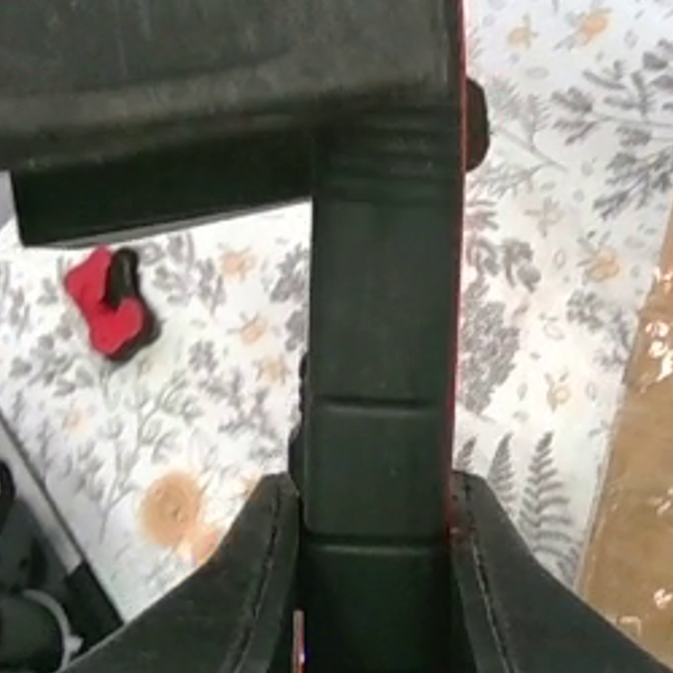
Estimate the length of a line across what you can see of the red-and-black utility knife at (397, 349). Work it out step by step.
True size ≈ 1.6 cm
Edge pixels: (310, 346), (456, 352)
Apparent size = √((456 - 310)² + (352 - 346)²) = 146 px
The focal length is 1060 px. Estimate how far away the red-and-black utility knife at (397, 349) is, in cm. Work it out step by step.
Depth = focal length × true size / apparent size = 1060 × 1.6 / 146 = 11.6 cm
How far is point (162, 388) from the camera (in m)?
0.595
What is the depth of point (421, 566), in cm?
11.8
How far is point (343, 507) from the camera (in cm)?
11.8
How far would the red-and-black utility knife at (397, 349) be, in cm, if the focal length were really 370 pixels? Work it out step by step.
Depth = focal length × true size / apparent size = 370 × 1.6 / 146 = 4.1 cm
